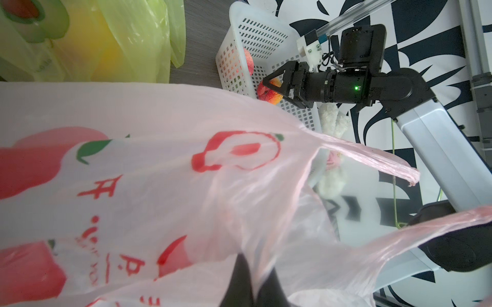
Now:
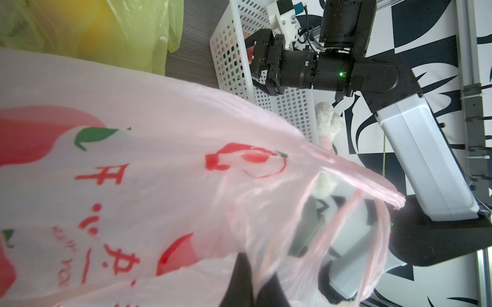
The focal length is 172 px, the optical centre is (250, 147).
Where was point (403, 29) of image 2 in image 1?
[405, 24]
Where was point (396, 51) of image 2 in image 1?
[399, 47]
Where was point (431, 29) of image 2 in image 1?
[434, 22]
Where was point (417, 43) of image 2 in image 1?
[419, 37]
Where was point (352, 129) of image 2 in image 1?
[359, 127]
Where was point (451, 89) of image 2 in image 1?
[459, 81]
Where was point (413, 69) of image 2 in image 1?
[417, 63]
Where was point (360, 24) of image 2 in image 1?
moved
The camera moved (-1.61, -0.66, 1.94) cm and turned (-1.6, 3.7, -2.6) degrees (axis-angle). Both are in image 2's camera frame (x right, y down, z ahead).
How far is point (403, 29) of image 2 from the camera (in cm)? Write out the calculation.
In image 1: (405, 24)
Lens distortion: small, but non-square pixels can throw off triangulation
Depth by eye ≈ 55.4 cm
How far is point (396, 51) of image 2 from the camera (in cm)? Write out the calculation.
In image 1: (399, 47)
Lens distortion: small, but non-square pixels can throw off triangulation
Depth by eye ≈ 57.0 cm
